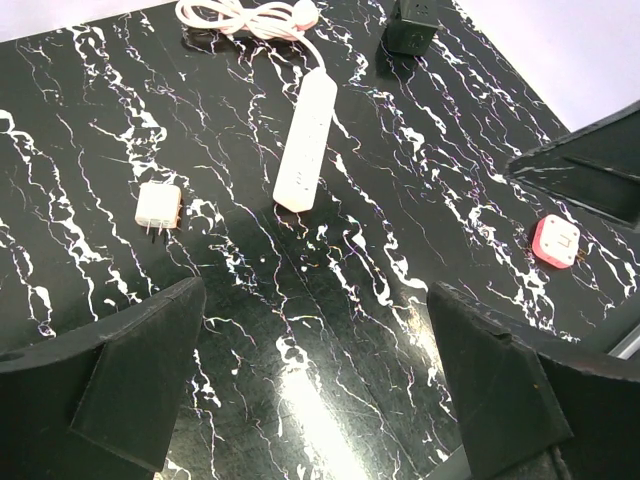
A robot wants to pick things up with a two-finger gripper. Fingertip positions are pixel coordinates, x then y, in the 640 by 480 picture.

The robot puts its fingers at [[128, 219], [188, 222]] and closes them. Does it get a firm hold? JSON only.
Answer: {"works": true}

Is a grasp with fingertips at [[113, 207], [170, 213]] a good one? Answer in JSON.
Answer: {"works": false, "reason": "finger_hits_object"}

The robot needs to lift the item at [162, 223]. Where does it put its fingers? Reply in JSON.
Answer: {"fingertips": [[132, 208], [189, 213]]}

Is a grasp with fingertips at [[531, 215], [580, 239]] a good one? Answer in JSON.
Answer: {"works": true}

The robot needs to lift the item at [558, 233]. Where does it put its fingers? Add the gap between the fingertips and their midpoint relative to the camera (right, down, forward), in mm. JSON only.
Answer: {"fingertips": [[526, 229], [579, 253]], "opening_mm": 84, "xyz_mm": [322, -3, 539]}

